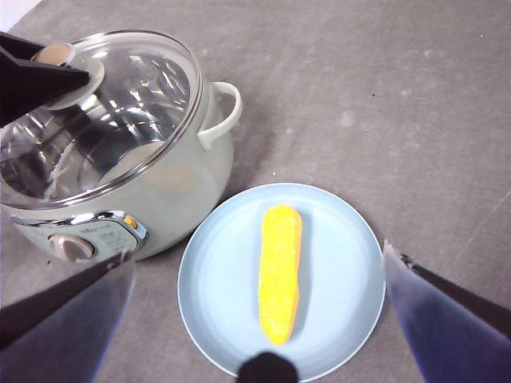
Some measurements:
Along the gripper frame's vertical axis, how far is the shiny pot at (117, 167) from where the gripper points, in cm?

down by 6.7 centimetres

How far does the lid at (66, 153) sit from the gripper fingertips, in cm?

38.5 centimetres

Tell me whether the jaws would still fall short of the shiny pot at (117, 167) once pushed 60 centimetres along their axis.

no

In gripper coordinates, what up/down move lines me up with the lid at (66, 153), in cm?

down by 4.3 centimetres

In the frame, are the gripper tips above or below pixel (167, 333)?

above

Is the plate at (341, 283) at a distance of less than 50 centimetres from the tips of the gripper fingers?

yes

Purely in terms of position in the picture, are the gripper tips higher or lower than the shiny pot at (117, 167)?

lower

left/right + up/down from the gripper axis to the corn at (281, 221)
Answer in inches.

right by 0.8 inches, down by 3.4 inches

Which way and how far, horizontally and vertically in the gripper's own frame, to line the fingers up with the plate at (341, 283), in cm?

right by 7.7 centimetres, down by 13.9 centimetres

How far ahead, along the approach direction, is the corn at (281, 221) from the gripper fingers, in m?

0.208 metres

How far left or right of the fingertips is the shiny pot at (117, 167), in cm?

left by 18.4 centimetres

